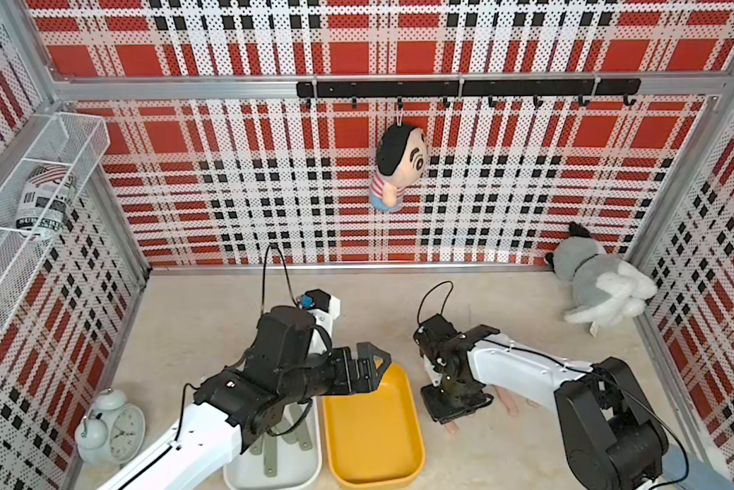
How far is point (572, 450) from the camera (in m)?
0.57
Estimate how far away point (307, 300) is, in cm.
71.3
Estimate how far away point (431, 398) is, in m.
0.90
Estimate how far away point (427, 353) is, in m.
0.85
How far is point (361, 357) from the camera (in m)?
0.70
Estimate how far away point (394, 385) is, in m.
1.01
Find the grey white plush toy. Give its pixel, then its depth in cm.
(607, 290), 104.1 cm
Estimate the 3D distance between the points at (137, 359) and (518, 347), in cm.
80.2
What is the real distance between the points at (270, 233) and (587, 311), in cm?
72.4
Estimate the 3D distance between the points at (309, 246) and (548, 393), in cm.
79.1
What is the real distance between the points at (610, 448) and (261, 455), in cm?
60.6
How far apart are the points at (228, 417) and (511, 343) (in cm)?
38.2
